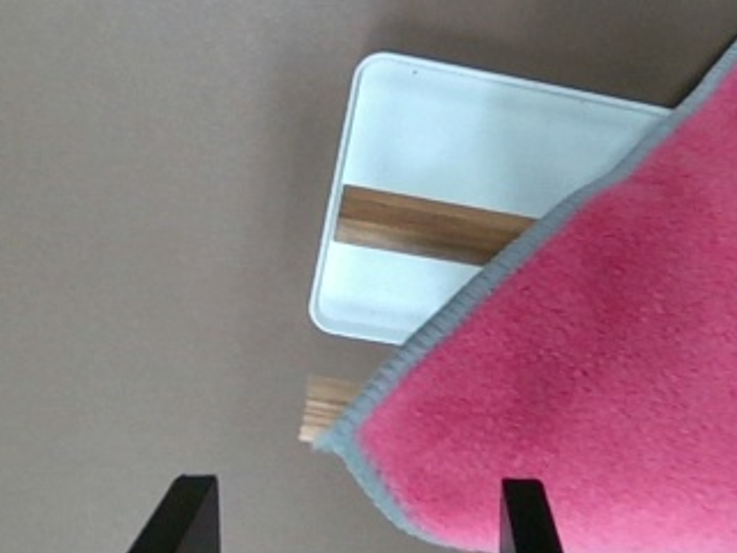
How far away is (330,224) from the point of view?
1.069 ft

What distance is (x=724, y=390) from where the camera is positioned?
20.7cm

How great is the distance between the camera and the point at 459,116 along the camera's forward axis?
31.1 cm

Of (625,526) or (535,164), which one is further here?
(535,164)

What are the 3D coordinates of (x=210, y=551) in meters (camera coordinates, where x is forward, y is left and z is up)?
(0.165, 0.028, -0.048)

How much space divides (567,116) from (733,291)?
117mm

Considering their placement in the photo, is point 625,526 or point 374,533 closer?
point 625,526

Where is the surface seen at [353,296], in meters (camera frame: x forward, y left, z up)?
(0.336, 0.005, -0.007)

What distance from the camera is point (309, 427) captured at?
20.7cm

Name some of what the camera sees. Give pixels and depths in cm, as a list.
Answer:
- cloth (682,360): 20.7 cm

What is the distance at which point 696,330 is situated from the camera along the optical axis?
209 millimetres

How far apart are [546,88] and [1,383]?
0.763 feet

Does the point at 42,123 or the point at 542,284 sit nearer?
the point at 542,284

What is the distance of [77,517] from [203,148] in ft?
0.531

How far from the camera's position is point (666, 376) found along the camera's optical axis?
205 mm

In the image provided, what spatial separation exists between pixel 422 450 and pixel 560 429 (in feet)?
0.103

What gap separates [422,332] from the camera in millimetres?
206

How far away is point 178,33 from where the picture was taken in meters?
0.304
